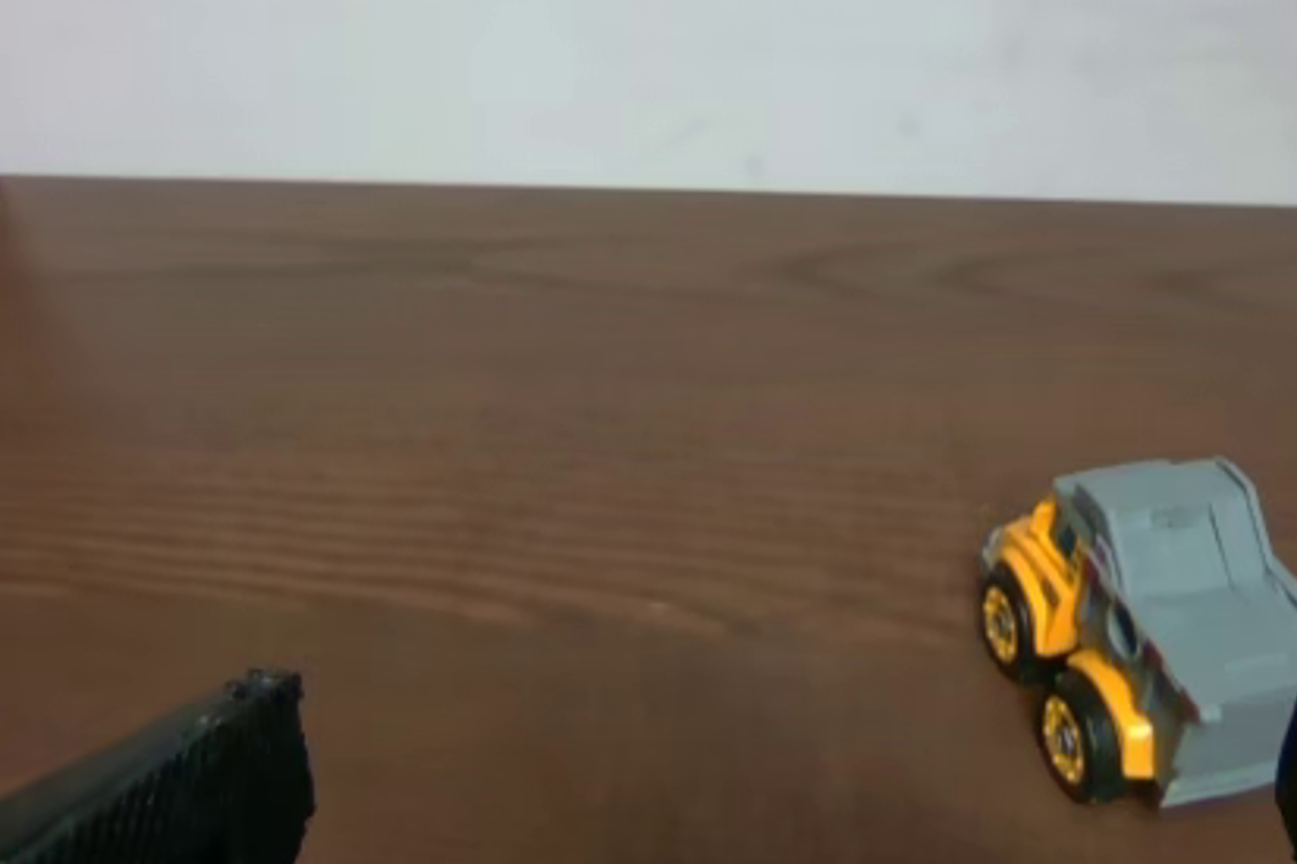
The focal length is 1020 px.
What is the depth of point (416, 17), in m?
0.587
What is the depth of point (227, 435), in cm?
41.8
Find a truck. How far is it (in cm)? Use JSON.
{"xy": [1166, 636], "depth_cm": 24.2}
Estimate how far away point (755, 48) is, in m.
0.578
